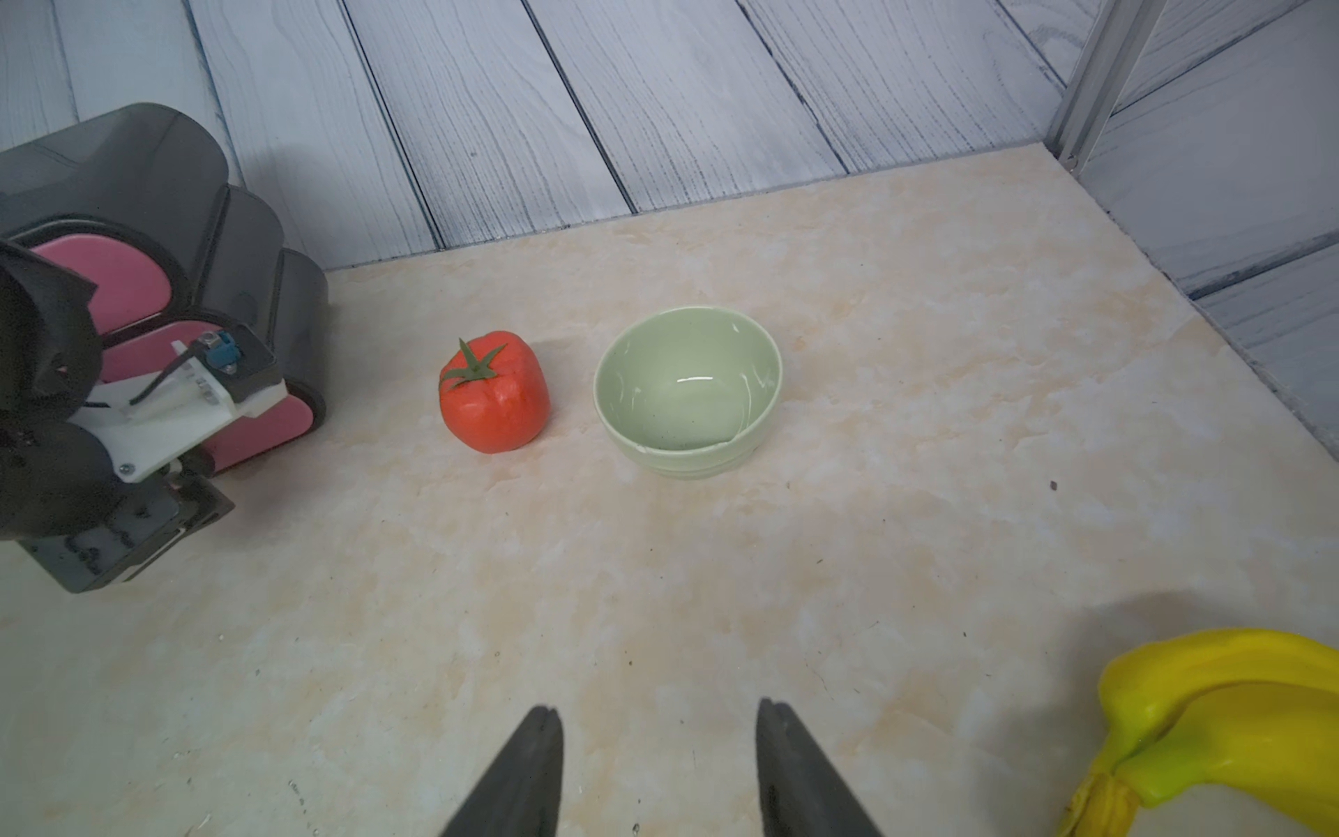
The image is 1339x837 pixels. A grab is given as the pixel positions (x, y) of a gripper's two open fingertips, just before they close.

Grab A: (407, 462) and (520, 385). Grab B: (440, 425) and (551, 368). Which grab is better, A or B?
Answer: B

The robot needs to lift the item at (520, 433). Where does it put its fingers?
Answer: [[437, 432], [549, 360]]

